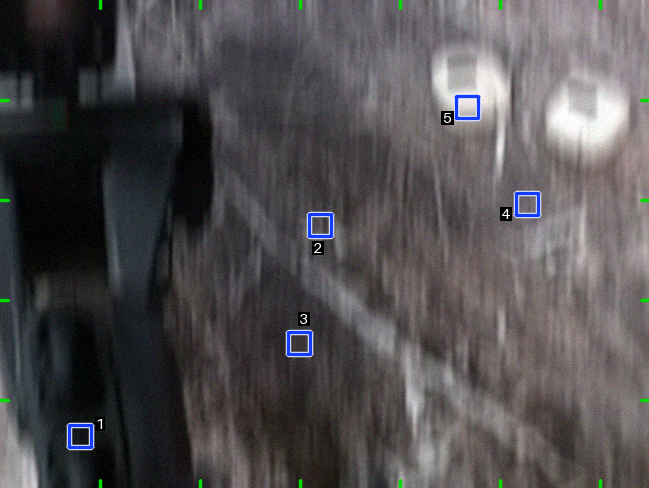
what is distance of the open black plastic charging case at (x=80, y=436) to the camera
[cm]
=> Depth: 15cm.
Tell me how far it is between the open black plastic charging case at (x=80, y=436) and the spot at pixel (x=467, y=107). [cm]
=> It's about 30cm.
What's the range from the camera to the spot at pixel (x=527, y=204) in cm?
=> Looks like 35cm.
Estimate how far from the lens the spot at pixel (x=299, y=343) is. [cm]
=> Maybe 31cm.
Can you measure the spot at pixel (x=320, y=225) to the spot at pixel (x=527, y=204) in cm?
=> My estimate is 11cm.
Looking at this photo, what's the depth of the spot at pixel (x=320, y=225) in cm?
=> The spot at pixel (x=320, y=225) sits about 35cm away.
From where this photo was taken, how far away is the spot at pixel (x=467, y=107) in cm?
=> It's 38cm away.
